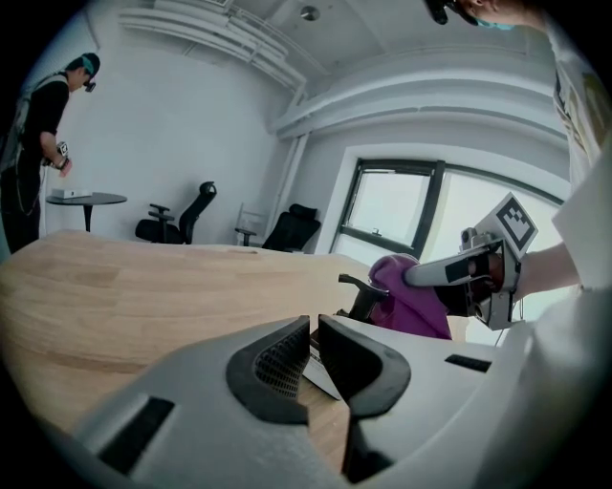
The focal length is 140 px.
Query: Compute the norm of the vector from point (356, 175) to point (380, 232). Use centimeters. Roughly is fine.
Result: 74
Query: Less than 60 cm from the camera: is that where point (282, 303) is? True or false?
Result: true
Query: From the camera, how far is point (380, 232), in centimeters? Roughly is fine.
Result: 144
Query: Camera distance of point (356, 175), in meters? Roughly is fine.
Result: 1.59
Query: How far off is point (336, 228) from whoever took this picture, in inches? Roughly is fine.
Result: 67
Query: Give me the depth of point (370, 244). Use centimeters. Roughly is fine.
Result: 149
